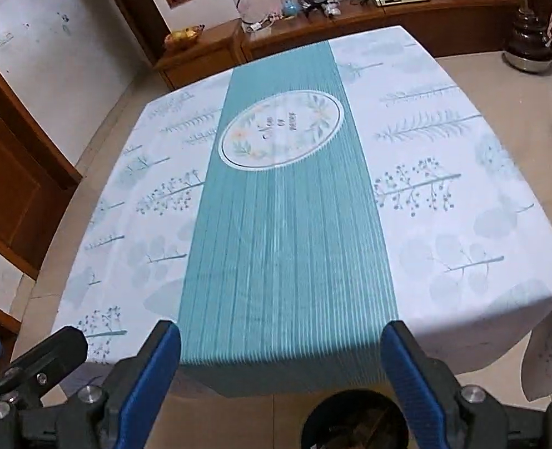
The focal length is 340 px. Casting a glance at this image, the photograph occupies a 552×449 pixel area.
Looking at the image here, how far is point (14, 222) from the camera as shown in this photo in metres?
1.746

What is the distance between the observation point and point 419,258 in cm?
30.2

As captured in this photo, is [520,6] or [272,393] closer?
[272,393]

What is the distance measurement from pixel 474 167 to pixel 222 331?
0.332m

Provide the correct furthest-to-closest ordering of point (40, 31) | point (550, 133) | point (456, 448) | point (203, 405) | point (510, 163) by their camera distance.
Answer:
point (40, 31)
point (550, 133)
point (203, 405)
point (510, 163)
point (456, 448)

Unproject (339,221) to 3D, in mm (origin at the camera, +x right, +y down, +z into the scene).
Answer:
(69, -3, 362)

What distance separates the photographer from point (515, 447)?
0.196 ft

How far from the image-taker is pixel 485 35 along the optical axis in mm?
1529

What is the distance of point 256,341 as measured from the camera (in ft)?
1.006

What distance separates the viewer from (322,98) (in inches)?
20.73

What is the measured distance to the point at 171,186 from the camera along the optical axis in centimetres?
51.1

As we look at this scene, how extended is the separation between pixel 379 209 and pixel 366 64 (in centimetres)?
34.9

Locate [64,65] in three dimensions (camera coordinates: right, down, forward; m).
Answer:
(-1.723, -1.308, 2.158)

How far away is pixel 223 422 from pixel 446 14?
218.0 cm

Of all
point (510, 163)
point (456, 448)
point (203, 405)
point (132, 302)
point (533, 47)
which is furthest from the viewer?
point (533, 47)

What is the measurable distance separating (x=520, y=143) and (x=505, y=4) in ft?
3.367

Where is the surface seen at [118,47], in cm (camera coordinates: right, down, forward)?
(-160.5, -181.5, 287.0)

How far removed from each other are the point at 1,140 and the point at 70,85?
2.651ft

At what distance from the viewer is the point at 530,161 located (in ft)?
3.487

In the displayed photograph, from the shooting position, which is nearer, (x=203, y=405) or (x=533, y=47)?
(x=203, y=405)

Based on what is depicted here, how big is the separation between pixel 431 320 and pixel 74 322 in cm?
44.4

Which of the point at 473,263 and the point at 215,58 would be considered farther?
the point at 215,58

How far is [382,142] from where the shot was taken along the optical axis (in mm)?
416
